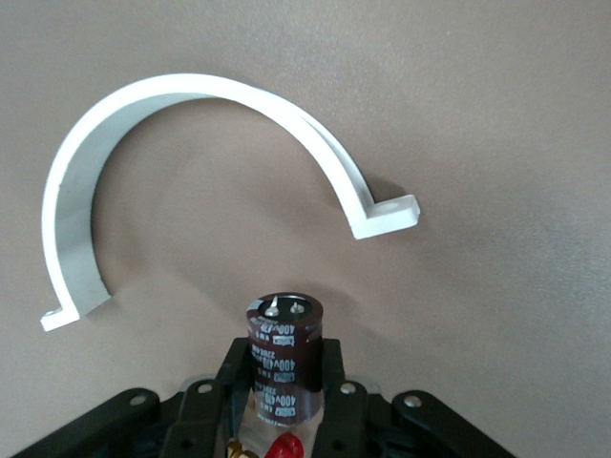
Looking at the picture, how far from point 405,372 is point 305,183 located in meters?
0.109

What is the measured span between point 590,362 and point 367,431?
13.6cm

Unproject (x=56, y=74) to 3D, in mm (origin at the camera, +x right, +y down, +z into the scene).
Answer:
(-125, -79, 183)

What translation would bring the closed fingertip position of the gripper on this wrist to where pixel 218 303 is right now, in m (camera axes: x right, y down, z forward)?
(-0.039, -0.024, 0.036)

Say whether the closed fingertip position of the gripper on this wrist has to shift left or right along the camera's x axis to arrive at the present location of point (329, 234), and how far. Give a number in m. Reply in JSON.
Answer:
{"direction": "right", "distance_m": 0.021}

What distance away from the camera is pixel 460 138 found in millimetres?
156

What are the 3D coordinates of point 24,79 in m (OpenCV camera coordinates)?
(-0.144, -0.078, 0.187)

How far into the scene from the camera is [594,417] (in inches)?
6.99

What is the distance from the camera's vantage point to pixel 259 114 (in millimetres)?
169

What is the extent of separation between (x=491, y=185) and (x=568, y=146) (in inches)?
1.27

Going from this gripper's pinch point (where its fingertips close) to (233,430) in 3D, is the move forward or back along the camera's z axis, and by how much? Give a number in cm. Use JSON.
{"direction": "back", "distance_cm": 3.7}

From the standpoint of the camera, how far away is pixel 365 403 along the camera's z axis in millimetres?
111

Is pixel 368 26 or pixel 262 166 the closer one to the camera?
pixel 368 26

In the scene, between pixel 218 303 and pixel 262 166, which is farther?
pixel 218 303

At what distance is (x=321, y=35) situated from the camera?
0.511ft

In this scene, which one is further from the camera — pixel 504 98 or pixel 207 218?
pixel 207 218

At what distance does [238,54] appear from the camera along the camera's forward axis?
0.164 meters

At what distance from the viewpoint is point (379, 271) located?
17.8 cm

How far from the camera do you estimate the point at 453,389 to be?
0.187m

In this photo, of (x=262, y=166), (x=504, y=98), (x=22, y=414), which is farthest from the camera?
(x=22, y=414)

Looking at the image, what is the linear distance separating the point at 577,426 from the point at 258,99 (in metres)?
0.214

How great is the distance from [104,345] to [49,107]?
0.138 m

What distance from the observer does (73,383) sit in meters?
0.236

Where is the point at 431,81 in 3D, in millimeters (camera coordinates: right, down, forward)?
(51, -63, 152)

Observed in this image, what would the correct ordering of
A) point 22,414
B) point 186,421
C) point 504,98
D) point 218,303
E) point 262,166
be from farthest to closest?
point 22,414, point 218,303, point 262,166, point 504,98, point 186,421

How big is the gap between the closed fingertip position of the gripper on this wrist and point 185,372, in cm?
8.4

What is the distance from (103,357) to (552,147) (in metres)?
0.263
